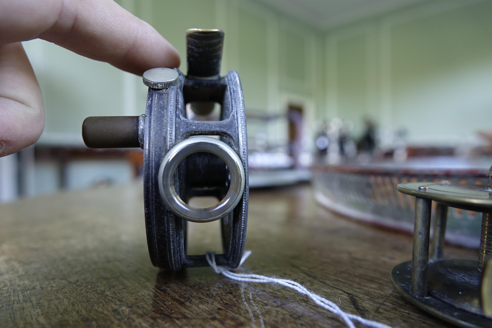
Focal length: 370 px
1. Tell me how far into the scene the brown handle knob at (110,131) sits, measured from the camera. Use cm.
Around 14.4cm.
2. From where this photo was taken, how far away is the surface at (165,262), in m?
0.144m or so.
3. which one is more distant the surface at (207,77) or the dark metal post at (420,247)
It would be the surface at (207,77).
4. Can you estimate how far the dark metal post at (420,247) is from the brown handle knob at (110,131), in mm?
Approximately 122mm.
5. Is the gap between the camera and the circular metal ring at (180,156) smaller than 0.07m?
No
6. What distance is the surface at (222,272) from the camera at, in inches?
Roughly 6.1in.
